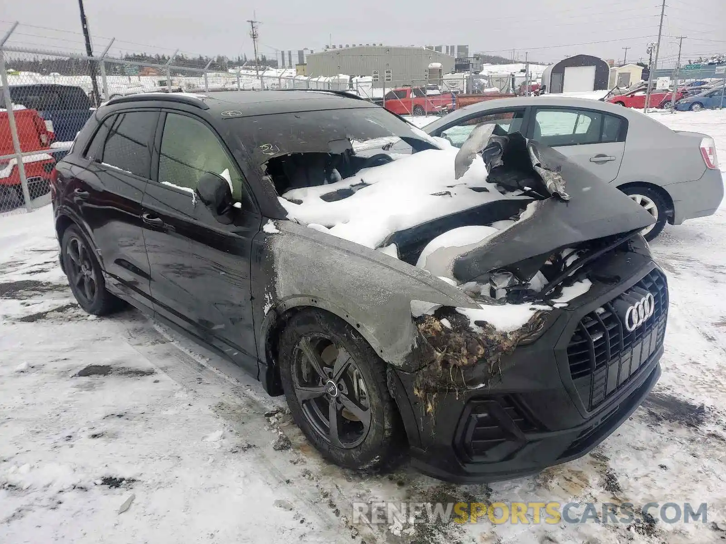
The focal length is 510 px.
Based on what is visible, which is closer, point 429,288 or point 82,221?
point 429,288

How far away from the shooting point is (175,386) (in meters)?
3.21

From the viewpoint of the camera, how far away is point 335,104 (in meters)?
3.62

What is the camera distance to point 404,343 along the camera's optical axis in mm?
1956

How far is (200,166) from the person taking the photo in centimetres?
296

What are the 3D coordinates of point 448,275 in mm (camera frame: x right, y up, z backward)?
(363, -16, -2152)

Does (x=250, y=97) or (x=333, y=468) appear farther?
(x=250, y=97)

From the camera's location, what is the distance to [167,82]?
1381 centimetres

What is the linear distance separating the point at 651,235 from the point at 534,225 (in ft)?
12.8

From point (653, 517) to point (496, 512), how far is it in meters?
0.63

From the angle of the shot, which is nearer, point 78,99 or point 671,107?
point 78,99

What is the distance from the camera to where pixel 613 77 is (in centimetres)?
4641

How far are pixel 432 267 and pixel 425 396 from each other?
1.88ft

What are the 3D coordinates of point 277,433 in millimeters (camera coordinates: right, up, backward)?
(-458, -863, -2729)

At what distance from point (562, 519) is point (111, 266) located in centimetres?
336

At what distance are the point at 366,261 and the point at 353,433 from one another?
82cm

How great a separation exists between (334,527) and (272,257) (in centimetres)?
123

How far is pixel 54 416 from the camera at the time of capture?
293cm

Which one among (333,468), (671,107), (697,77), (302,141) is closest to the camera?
(333,468)

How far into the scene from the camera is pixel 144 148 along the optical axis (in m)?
3.42

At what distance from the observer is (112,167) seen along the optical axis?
3695mm

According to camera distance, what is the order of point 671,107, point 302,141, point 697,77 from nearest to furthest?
point 302,141 → point 671,107 → point 697,77

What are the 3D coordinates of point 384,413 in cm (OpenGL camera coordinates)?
(9, -58, -210)
